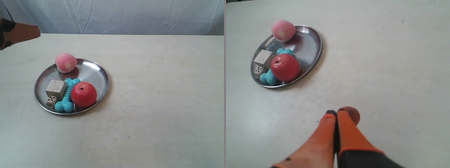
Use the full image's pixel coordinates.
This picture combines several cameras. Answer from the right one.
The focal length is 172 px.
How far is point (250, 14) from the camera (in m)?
0.847
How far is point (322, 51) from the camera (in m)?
0.563
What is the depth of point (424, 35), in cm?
48.3
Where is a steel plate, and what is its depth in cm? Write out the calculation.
Location: (310, 42)
Edge pixels: (250, 70), (322, 43)
Apparent size = √((322 − 250)² + (70 − 43)²) = 77 px
Actual size ≈ 26.1 cm
Distance = focal length × actual size / apparent size = 172 × 26.1 / 77 = 58.3 cm
